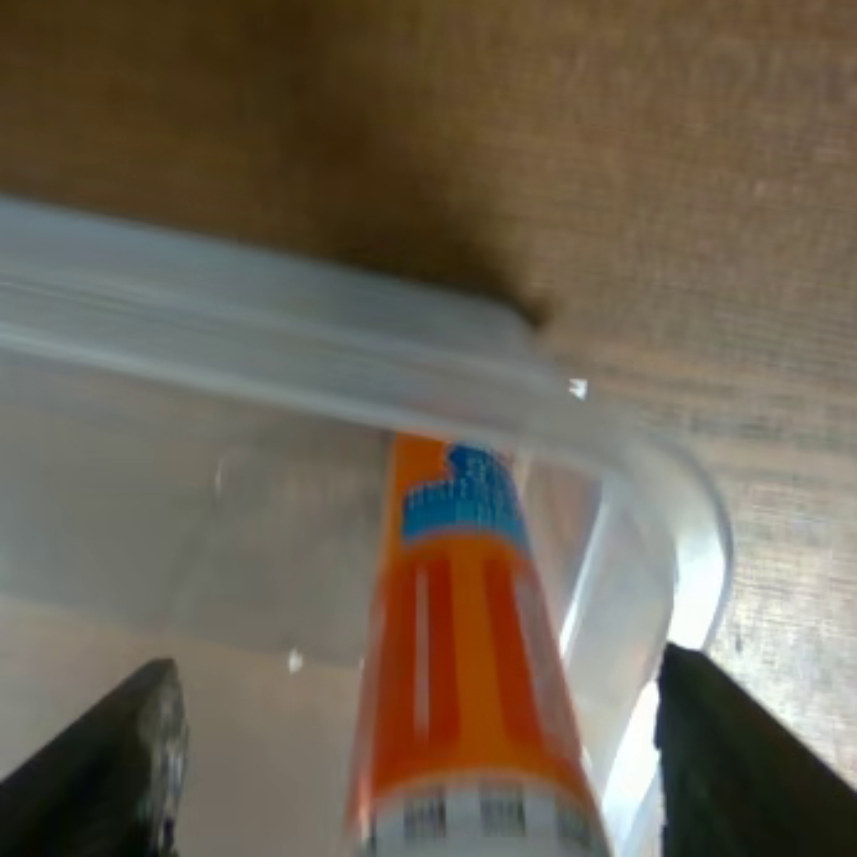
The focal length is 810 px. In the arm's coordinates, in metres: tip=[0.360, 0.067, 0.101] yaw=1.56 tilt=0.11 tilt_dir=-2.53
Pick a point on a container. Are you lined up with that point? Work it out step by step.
Container: pixel (3, 422)
Spot straight below the gripper: (387, 703)
Error right in the picture ≈ -0.109 m
Error up in the picture ≈ -0.010 m, ignoring height (the point only appears above the landing spot because of the viewpoint)
Picture right, in the arm's axes = (cos(yaw), sin(yaw)) = (cos(1.56), sin(1.56)) = (0.011, 1.000)
Picture up, in the arm's axes = (-sin(yaw), cos(yaw)) = (-1.000, 0.011)
Move = error right * picture right + error up * picture up = -0.109 * (0.011, 1.000) + (-0.010) * (-1.000, 0.011) = (0.009, -0.109) m
Target = tip + move = (0.360, 0.067) + (0.009, -0.109) = (0.369, -0.042) m
Length of the move = sqrt(0.009^2 + (-0.109)^2) = 0.109 m
Lined up (within 0.02 m)? 0.109 >= 0.02, so no
